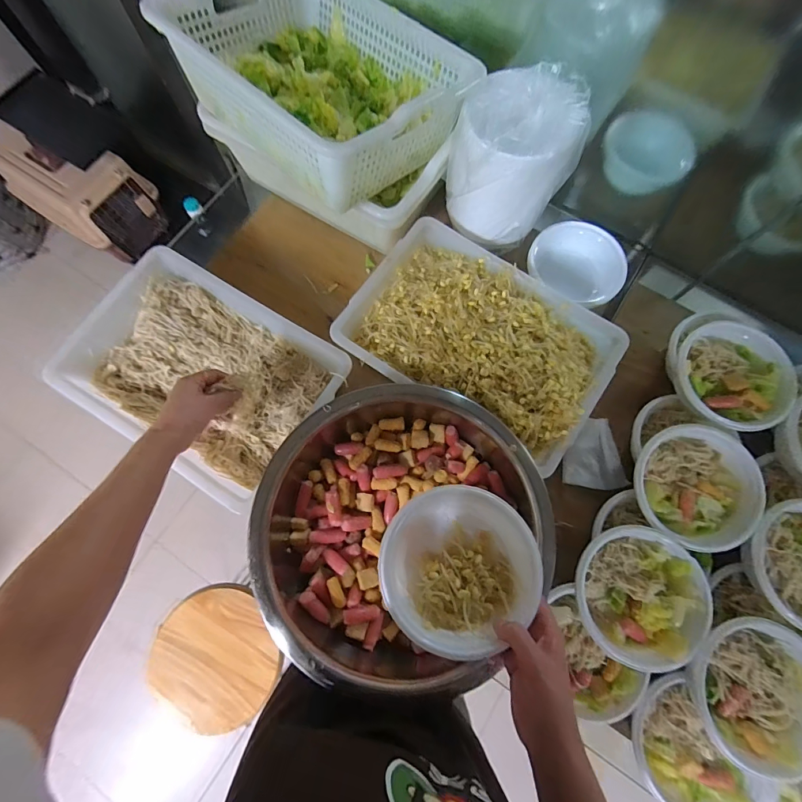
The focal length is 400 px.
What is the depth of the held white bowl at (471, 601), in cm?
44.2
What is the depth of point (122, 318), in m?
0.597
